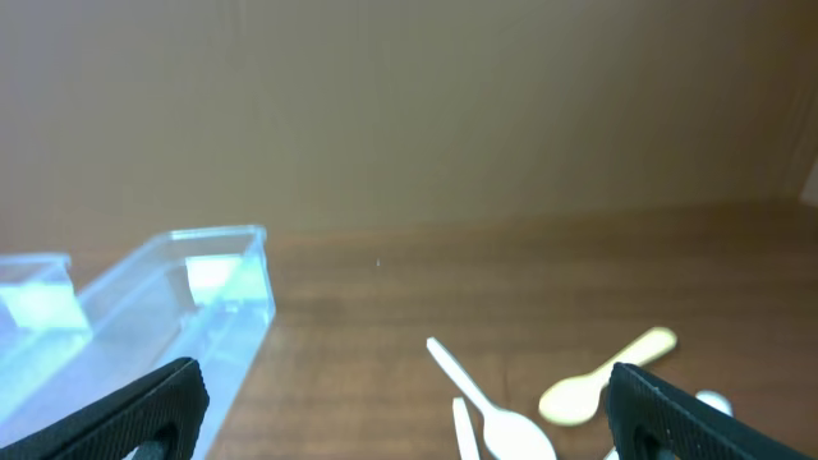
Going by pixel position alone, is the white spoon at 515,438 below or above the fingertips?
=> The white spoon at 515,438 appears below the fingertips in the picture.
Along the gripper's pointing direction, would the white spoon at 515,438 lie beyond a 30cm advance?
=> no
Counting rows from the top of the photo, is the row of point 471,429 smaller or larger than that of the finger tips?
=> The row number is larger for point 471,429.
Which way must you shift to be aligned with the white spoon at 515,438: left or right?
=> Confirmed: right.
